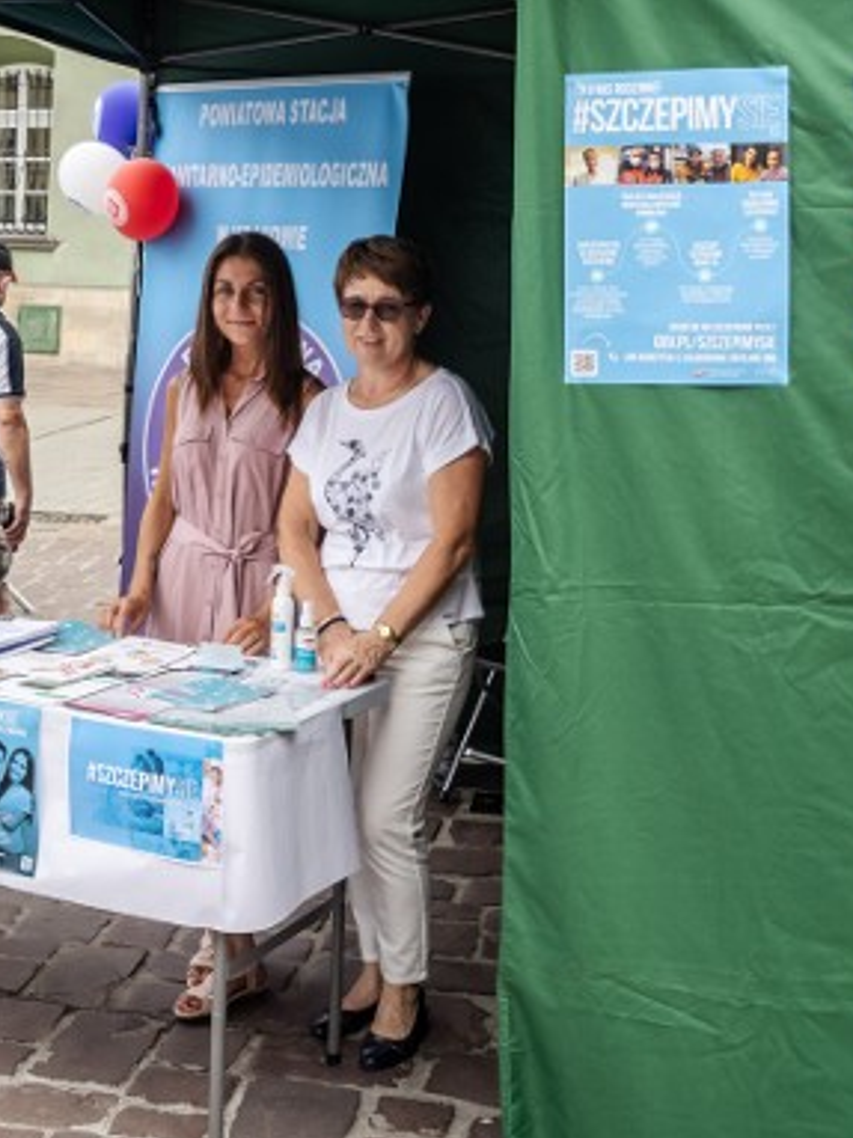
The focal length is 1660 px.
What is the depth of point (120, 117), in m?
7.613
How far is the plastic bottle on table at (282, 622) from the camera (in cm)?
379.3
